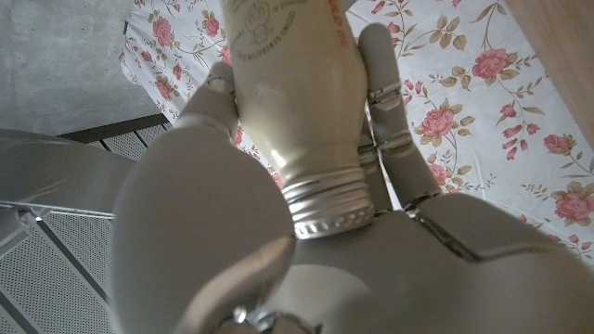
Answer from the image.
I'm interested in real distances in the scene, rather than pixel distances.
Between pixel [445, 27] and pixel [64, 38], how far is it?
approximately 1208 mm
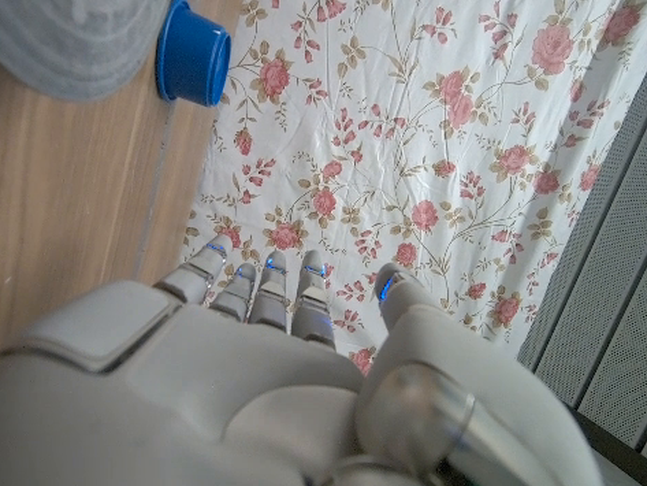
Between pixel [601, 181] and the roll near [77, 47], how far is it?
approximately 1844 mm
